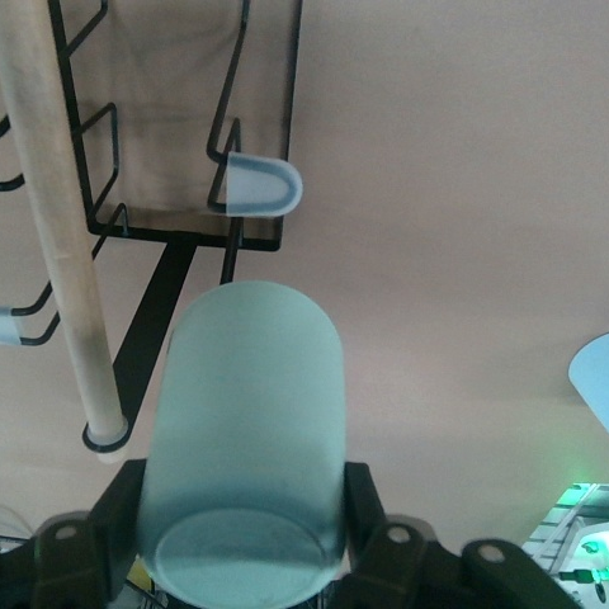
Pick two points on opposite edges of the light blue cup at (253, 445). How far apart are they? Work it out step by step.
Real span ≈ 5.7 cm
Edges: (151, 444), (344, 446)
Span in the image = sqrt((344 - 151)^2 + (446 - 444)^2) = 193 px
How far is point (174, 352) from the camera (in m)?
0.171
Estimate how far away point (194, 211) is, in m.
0.330
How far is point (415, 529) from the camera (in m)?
0.115
